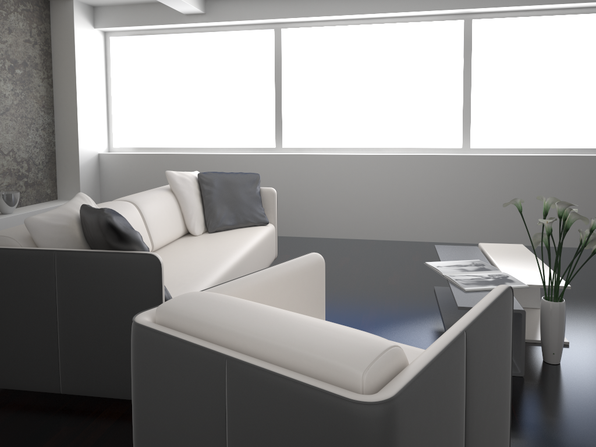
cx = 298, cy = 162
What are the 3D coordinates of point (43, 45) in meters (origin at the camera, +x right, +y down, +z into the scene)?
(-2.64, -1.21, 5.32)

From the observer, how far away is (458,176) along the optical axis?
501 cm

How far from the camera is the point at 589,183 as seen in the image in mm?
4768

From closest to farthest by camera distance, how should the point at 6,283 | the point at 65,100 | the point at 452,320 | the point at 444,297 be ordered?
1. the point at 6,283
2. the point at 452,320
3. the point at 444,297
4. the point at 65,100

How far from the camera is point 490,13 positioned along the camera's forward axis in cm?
504

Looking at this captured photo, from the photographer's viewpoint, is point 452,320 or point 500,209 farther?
point 500,209

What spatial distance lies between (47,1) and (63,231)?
3964mm

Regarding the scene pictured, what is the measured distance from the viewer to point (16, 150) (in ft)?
16.3

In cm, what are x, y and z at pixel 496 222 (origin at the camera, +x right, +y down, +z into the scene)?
(192, 58, 496)

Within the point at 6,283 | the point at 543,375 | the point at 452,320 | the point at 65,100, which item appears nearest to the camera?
the point at 6,283

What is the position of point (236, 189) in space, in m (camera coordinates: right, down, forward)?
(-0.49, 0.22, 4.03)

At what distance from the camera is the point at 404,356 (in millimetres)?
1108

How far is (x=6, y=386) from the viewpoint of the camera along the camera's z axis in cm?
218

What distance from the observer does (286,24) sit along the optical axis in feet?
17.9

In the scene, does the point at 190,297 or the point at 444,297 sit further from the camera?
the point at 444,297

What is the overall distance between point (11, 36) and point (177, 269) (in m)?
3.44

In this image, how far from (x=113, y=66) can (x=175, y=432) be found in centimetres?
541

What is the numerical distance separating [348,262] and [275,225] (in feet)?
2.36

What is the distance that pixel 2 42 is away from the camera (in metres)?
4.78

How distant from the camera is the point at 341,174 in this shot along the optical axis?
17.2 ft

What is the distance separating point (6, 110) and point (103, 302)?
356cm

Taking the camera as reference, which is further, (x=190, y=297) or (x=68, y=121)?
(x=68, y=121)

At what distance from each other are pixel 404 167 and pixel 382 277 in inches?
59.1
